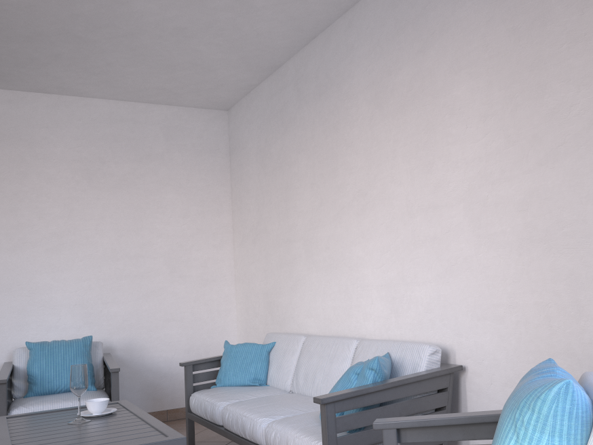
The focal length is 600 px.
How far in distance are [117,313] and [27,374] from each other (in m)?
0.92

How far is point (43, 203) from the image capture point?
5143 millimetres

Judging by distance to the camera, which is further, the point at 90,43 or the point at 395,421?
the point at 90,43

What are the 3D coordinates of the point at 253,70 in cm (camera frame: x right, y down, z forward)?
(-36, -126, 497)

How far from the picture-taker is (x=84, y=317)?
5175 mm

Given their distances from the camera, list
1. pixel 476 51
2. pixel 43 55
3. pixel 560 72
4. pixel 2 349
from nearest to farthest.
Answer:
1. pixel 560 72
2. pixel 476 51
3. pixel 43 55
4. pixel 2 349

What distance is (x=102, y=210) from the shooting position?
535 cm

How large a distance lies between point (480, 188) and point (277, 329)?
254cm

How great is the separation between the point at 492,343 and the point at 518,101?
1.13m

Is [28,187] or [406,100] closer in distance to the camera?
[406,100]

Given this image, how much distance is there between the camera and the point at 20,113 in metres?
5.16

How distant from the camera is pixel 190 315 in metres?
5.59

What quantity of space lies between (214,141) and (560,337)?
412 centimetres

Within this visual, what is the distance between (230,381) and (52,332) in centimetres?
171

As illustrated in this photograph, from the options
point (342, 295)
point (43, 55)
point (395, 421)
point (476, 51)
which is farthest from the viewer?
point (43, 55)

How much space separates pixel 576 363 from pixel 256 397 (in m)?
2.16

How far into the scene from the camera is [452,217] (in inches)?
121

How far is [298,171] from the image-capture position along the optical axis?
463cm

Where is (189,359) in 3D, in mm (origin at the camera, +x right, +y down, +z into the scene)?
(-973, 1246, 5528)

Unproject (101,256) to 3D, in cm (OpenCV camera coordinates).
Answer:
(-170, 29, 530)

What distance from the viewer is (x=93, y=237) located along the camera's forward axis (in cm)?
529

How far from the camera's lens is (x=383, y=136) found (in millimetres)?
3632

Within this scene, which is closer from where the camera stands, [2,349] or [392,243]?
[392,243]
